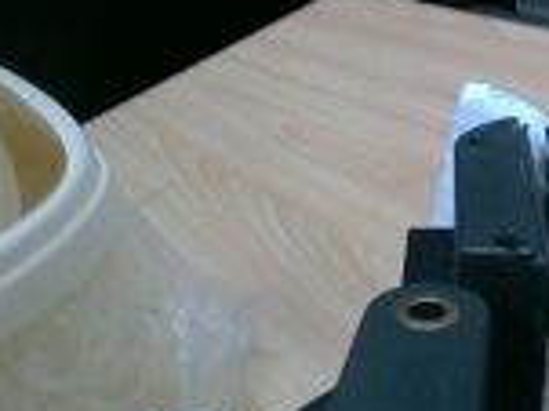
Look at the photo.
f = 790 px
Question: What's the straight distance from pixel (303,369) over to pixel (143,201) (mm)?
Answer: About 205 mm

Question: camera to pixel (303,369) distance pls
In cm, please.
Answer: About 35.9 cm

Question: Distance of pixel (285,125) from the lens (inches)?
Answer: About 21.6 in

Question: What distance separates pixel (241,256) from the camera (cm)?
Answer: About 44.3 cm

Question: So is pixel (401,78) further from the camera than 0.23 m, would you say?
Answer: Yes

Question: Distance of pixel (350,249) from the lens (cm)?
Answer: About 41.6 cm

